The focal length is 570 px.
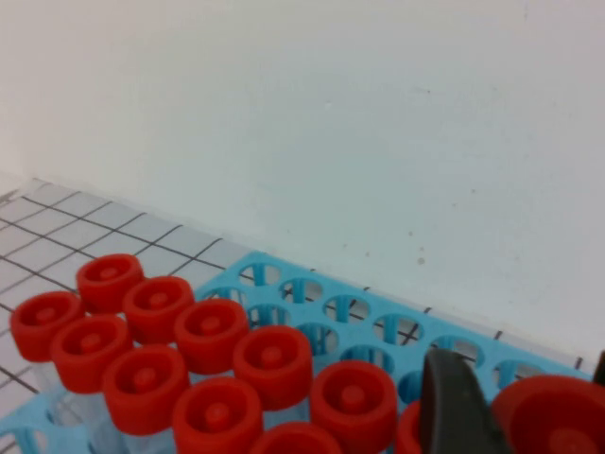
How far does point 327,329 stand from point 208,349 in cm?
11.2

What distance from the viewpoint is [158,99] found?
1.505ft

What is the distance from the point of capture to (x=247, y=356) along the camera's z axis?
207mm

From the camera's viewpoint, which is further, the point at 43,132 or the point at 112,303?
the point at 43,132

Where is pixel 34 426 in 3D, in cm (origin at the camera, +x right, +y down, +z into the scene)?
(-11.5, 8.4, 25.3)

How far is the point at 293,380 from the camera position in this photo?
0.650 feet

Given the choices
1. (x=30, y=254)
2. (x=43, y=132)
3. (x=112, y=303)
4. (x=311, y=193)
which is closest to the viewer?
(x=112, y=303)

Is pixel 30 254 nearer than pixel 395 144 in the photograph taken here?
No

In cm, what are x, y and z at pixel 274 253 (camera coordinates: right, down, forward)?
(-1.7, 1.6, 46.6)

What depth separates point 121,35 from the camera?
445 millimetres

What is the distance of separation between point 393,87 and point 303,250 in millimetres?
155

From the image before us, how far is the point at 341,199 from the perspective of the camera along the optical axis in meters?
0.401

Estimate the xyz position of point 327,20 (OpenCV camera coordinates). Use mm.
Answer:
(19, -127, 340)

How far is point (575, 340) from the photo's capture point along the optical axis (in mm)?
346

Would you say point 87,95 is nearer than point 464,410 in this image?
No

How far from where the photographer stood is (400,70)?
33.2 cm

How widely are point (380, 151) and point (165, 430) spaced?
233mm

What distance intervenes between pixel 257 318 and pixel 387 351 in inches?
3.10

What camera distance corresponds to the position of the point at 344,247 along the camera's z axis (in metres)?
0.420

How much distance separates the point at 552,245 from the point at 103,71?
37.1cm

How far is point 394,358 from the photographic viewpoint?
280mm

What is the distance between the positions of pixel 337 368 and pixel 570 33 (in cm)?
19.8

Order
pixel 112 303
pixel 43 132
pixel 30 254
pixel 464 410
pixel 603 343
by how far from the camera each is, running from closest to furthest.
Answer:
pixel 464 410 < pixel 112 303 < pixel 603 343 < pixel 30 254 < pixel 43 132
